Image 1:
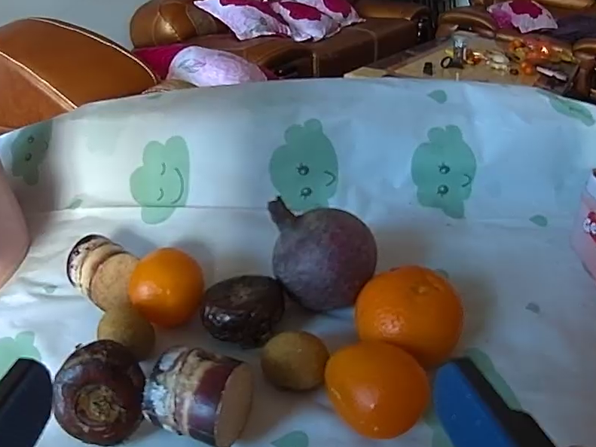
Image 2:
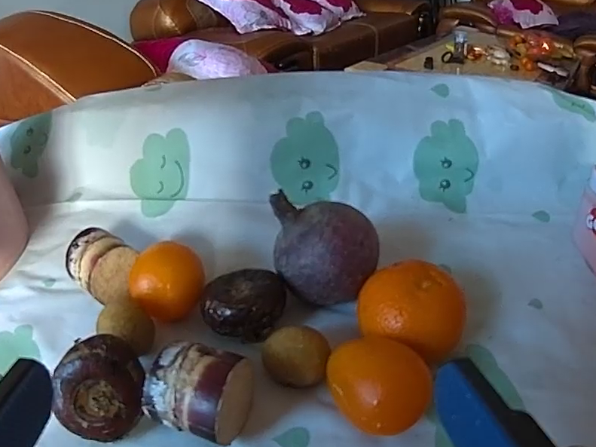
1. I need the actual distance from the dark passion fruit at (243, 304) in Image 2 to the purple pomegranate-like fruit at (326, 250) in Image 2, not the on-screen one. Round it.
Roughly 4 centimeters.
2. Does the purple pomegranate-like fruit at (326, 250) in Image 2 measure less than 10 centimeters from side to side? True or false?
True.
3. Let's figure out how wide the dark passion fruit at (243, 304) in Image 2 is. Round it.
Roughly 4 centimeters.
